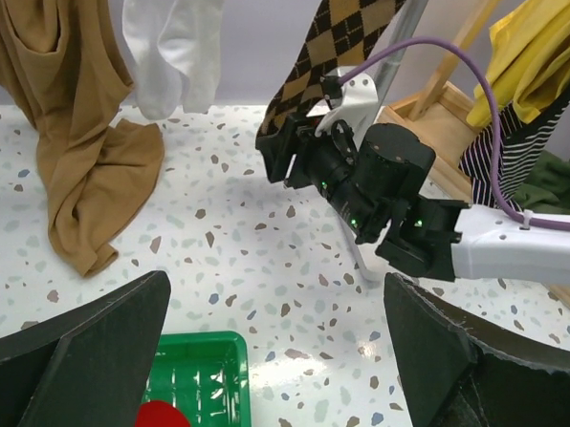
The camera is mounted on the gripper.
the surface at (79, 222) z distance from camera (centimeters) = 48.3
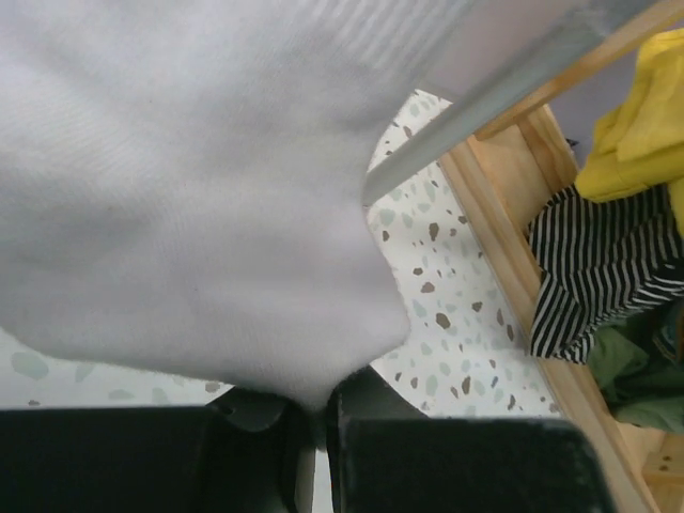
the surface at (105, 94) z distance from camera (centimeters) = 7.2
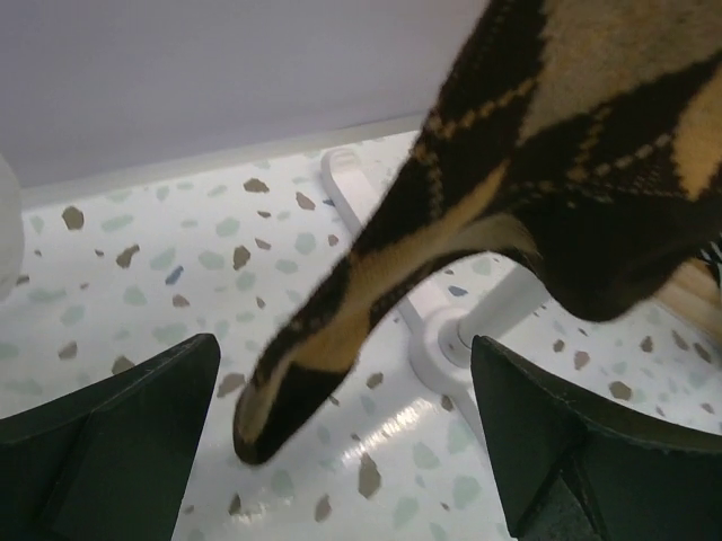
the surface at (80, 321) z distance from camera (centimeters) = 26.4
